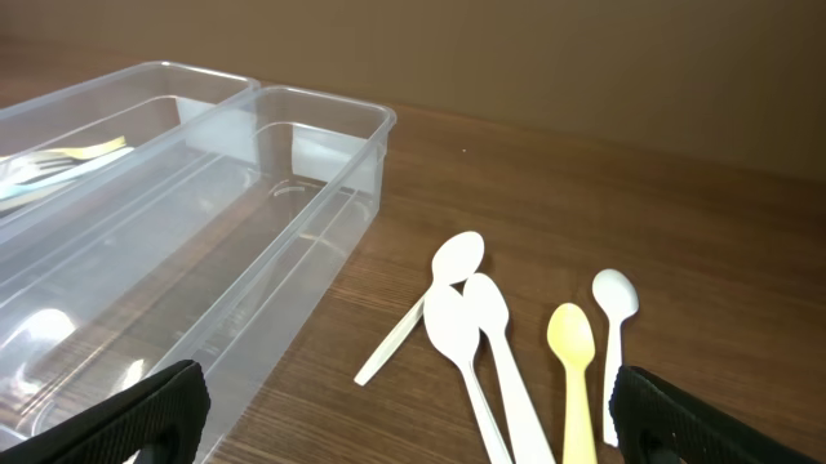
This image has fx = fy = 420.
Query: Tell me whether the jaws would still fall short of the white spoon seen at column 457, row 259 once pushed 0.5 m along their axis. Answer yes or no.
Result: no
Query: Give the horizontal offset in the image from the fingertips to the yellow spoon seen at column 569, row 328. Tell me briefly.
Result: Best guess: 0.114 m to the right.
Query: Determine the axial distance between the fingertips and the yellow spoon seen at column 569, row 328. Tell me briefly.
Result: The yellow spoon seen at column 569, row 328: 0.172 m.
Query: Please say if the white spoon seen at column 457, row 259 is on the left or right of the tool. Tell me briefly.
Result: Right, no doubt.
